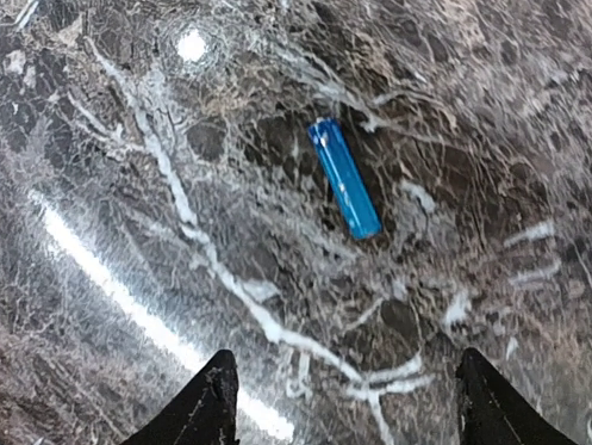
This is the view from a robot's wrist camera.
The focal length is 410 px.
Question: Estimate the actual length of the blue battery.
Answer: About 43 millimeters

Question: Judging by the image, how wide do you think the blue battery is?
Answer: About 10 millimeters

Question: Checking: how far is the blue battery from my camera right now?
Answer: About 138 millimeters

